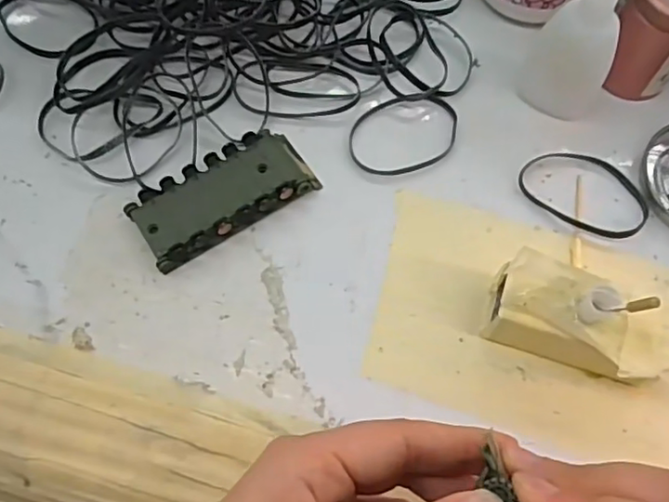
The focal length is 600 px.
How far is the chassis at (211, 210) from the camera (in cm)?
32.4
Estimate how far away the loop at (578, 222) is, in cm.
33.4
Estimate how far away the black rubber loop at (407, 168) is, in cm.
34.8
